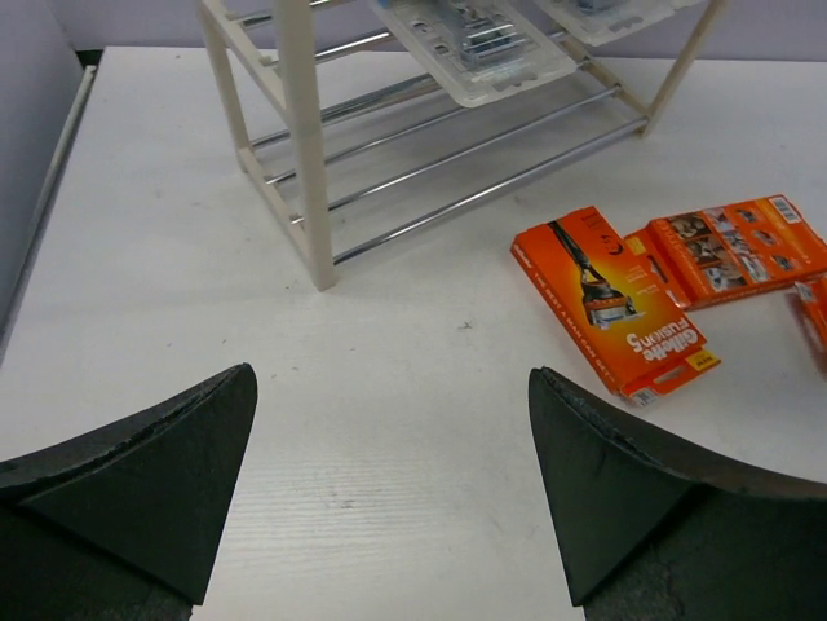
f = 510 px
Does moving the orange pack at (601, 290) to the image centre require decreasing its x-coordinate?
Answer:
yes
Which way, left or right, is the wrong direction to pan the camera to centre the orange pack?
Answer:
left
